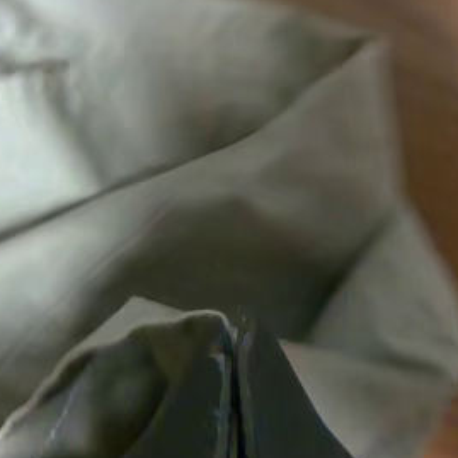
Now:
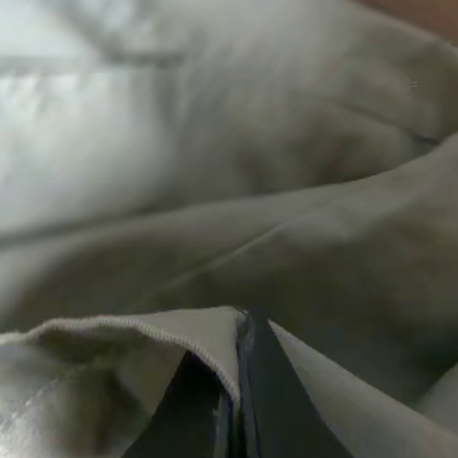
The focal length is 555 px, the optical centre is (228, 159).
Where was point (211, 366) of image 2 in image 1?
on the gripper
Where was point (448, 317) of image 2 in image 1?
[339, 244]
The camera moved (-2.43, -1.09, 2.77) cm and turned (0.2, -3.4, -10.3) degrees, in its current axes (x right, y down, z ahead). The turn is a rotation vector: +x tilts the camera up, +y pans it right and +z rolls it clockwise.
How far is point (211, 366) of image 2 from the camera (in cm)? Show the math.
Match in image 1: it moves with the camera, so can't triangulate
Estimated depth ≈ 7.3 cm
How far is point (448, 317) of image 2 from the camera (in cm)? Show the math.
Match in image 1: (339, 244)
Lens distortion: small
Corrected for the turn = (339, 244) rotated by (-0.2, 3.4, 10.3) degrees = (356, 269)
Parallax in x = 356 − 448 = -92 px
Pixels from centre = 356 − 228 = 128 px
Depth = (focal length × move right − pixels from centre × move ahead) / parallax = (555 × (-2.43) − 128 × 2.77) / (-92) = (-1348.65 − 354.56) / (-92) = -1703.21 / (-92) = 18.5 cm
